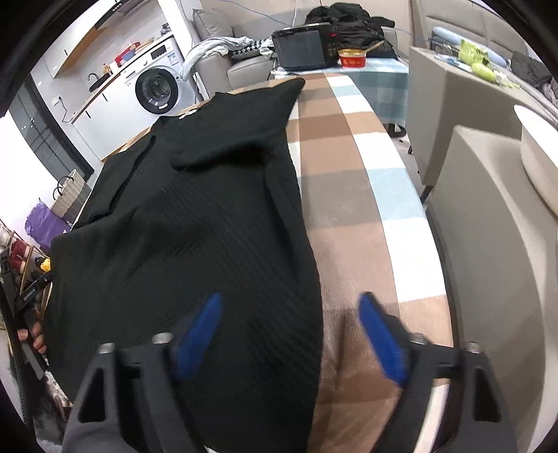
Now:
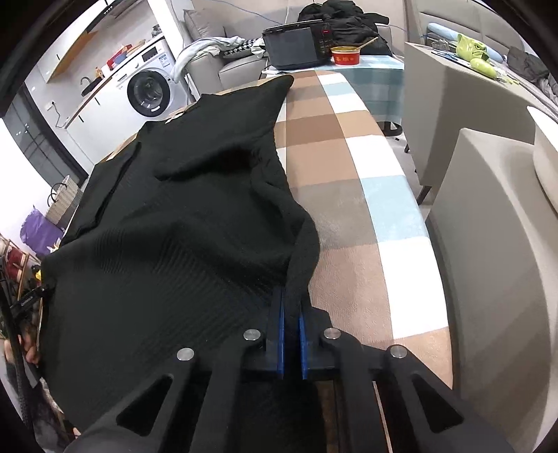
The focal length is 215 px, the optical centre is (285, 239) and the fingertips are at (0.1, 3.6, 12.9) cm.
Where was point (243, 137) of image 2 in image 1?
[258, 134]
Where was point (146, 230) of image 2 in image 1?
[160, 217]
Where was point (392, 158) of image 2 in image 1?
[395, 152]
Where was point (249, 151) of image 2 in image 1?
[264, 148]
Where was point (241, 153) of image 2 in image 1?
[256, 149]
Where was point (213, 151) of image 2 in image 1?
[229, 145]
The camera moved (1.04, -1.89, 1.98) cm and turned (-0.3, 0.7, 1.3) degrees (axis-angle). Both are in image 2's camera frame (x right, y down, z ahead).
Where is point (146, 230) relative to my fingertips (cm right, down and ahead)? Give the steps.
Match in image 1: (160, 217)
Lens distortion: too large to triangulate
Estimated depth ≈ 16.8 cm
Right of the camera ≈ -12.9 cm
Down from the camera ≈ -0.8 cm
From the fingertips = (right, down, depth) − fingertips = (-12.9, -0.8, 16.8) − (0.1, 3.6, 12.9) = (-13.0, -4.4, 3.9) cm
Between the fingers? no
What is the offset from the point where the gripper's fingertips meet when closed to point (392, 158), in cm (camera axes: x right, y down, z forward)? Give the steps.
Match in image 1: (395, 152)
Lens distortion: too large to triangulate
Estimated depth ≈ 17.6 cm
Right of the camera ≈ 10.2 cm
Down from the camera ≈ -7.8 cm
From the fingertips = (right, down, depth) − fingertips = (10.2, -7.8, 17.6) − (0.1, 3.6, 12.9) = (10.1, -11.4, 4.7) cm
Between the fingers? no
